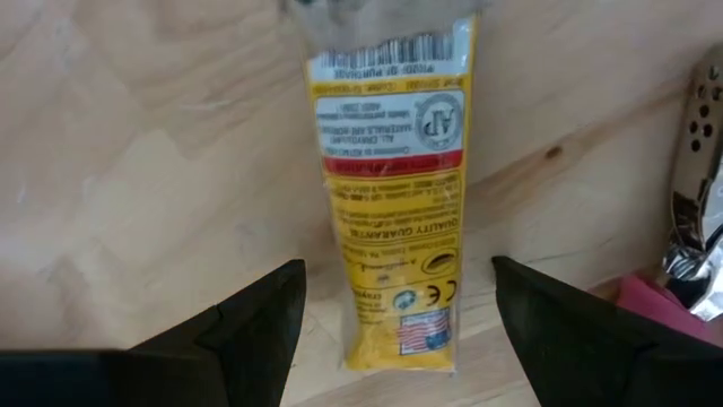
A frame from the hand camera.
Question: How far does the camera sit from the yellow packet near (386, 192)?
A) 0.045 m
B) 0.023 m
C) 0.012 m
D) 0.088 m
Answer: D

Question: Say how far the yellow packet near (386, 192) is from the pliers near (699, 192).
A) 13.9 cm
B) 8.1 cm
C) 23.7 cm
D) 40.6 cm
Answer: B

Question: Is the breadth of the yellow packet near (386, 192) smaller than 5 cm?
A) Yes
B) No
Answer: A

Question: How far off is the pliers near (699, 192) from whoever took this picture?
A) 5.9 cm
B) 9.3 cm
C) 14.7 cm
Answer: B

